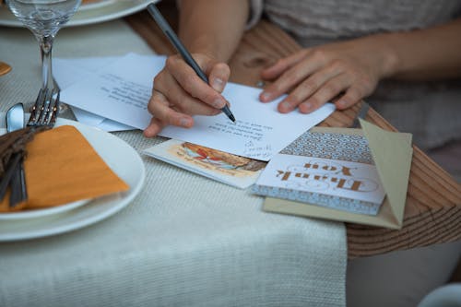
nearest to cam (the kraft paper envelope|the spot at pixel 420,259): the kraft paper envelope
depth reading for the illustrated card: 92 cm
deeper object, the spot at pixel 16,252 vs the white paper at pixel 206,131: the white paper at pixel 206,131
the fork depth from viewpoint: 94 cm
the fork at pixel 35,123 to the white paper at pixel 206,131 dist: 18 cm
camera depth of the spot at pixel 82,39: 126 cm
